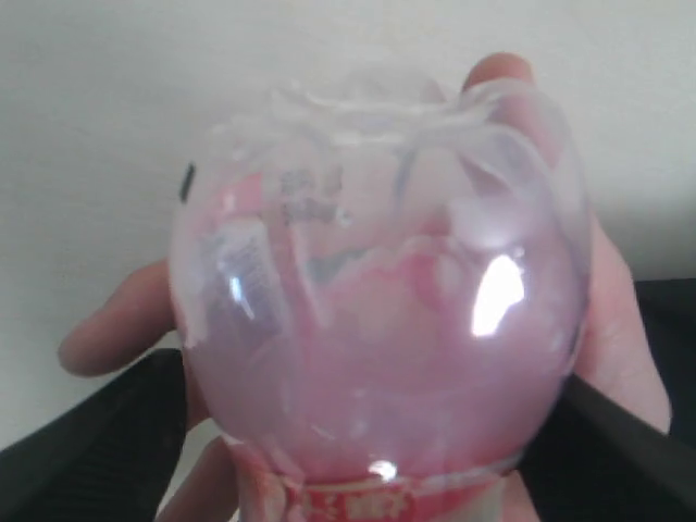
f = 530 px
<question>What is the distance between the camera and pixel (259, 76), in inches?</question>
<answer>7.7 in</answer>
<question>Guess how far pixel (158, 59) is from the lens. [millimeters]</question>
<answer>192 mm</answer>
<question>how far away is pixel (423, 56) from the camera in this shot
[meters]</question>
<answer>0.200 m</answer>
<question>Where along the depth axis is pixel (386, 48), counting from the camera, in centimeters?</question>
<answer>19.8 cm</answer>
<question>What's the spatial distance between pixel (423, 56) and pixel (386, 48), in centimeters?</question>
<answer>1.4 cm</answer>
